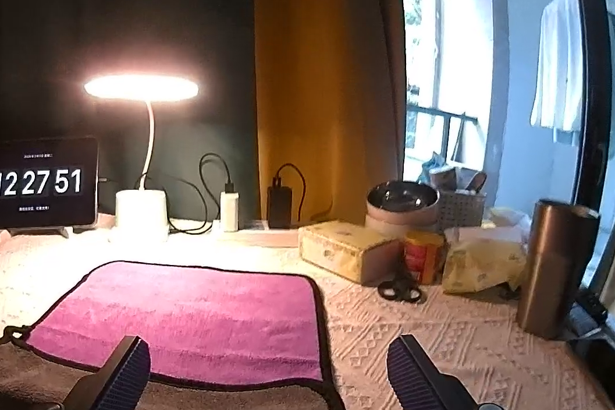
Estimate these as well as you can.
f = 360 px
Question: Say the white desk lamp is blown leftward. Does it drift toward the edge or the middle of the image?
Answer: the edge

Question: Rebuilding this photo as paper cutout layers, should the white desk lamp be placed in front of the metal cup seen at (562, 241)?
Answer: no

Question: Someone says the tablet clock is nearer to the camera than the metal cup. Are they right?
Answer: no

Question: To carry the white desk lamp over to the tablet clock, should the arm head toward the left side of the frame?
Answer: yes

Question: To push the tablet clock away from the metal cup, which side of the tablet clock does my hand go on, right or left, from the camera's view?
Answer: right

